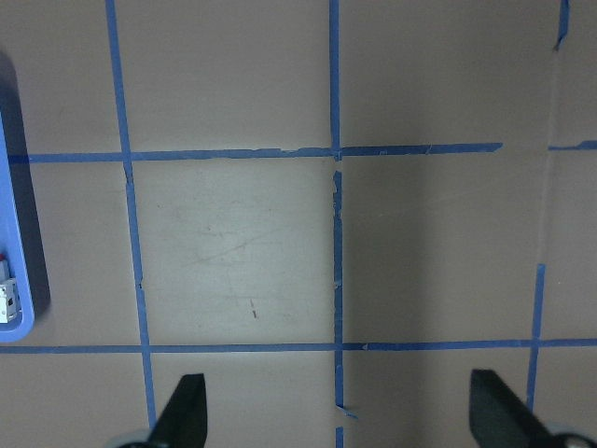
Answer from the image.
What's the 3D distance point column 6, row 297 to point column 203, row 49? Answer in a sentence.
The distance is about 360 mm.
What's the 3D distance point column 393, row 110 to point column 125, row 116? Answer in a sentence.
The distance is about 299 mm.
What's the 3D distance point column 321, row 141 to point column 122, row 19? Answer in a sentence.
The distance is about 251 mm.
distance from camera to point column 153, row 332? Answer in a sentence.
The depth is 538 mm.
Could you estimate how far point column 393, row 110 is from the camera? Tell me briefly.
Roughly 479 mm.
depth of point column 125, row 116
Tell me briefly.
About 486 mm from the camera.
